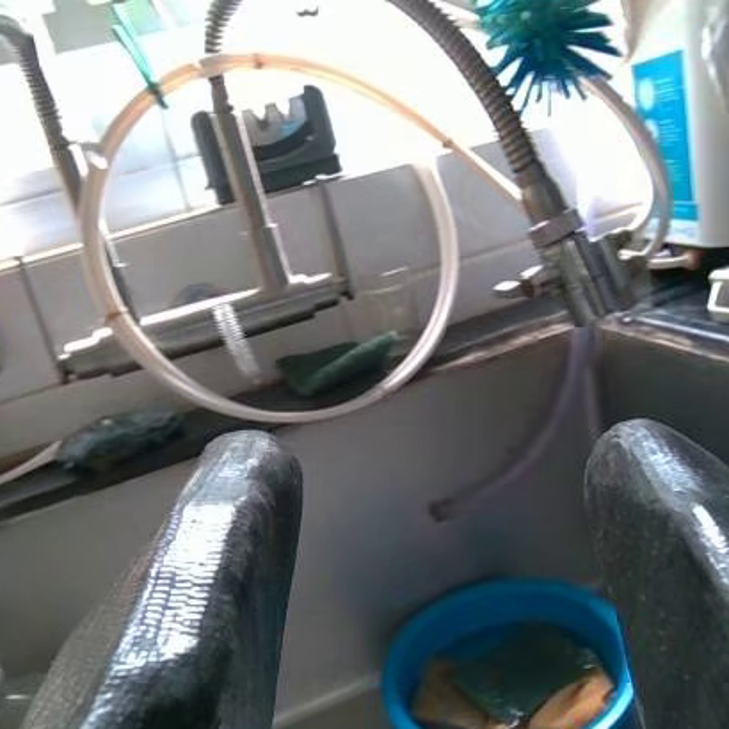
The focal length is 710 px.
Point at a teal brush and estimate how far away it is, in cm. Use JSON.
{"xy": [544, 36], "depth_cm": 32.6}
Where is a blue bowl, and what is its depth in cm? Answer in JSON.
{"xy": [486, 605], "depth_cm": 50.9}
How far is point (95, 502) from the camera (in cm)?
43.2
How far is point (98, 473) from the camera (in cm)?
43.2
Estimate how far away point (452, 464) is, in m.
0.50
